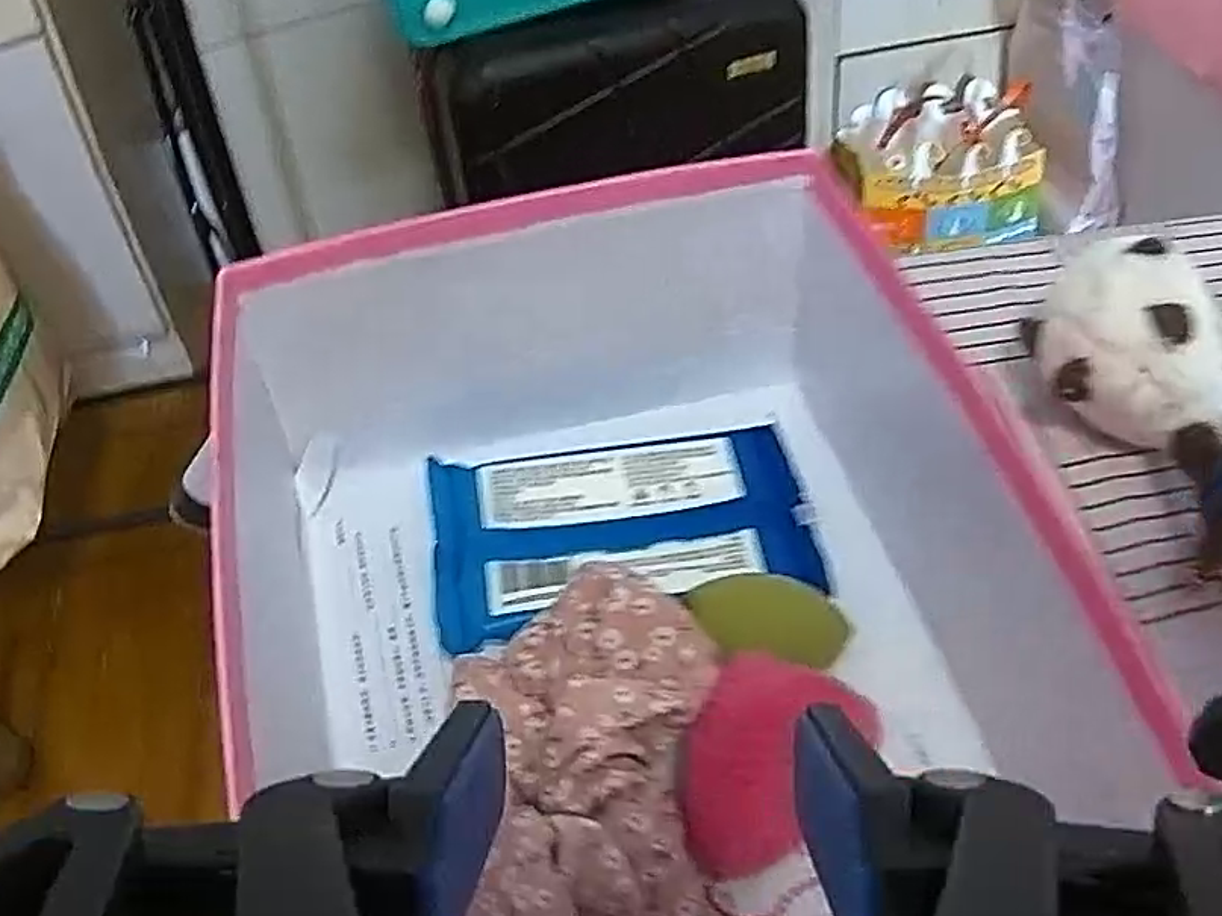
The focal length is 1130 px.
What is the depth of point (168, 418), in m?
1.308
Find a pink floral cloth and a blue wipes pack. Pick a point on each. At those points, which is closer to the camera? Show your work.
Pink floral cloth: pixel (601, 683), depth ~ 28.4 cm
Blue wipes pack: pixel (686, 512), depth ~ 37.4 cm
Comparison: 28.4 < 37.4
Closer to the camera: pink floral cloth
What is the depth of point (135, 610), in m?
1.140
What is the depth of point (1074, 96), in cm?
120.8
